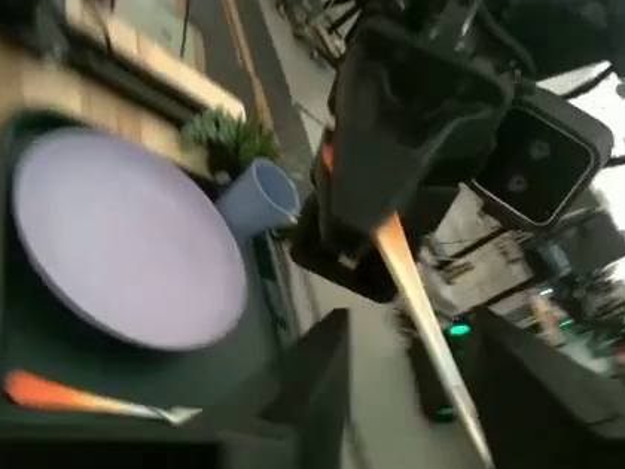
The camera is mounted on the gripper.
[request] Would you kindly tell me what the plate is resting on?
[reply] The plate is on a dark tray.
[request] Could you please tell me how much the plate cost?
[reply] I'm afraid the photo can't tell me the plate's price.
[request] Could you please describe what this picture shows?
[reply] A blurry, tilted view shows a pale purple plate and an orange-handled utensil on a dark tray, with a blue cup, a green plant and black robotic equipment nearby.
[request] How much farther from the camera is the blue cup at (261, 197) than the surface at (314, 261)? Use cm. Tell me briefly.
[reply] The gap is 39.8 cm.
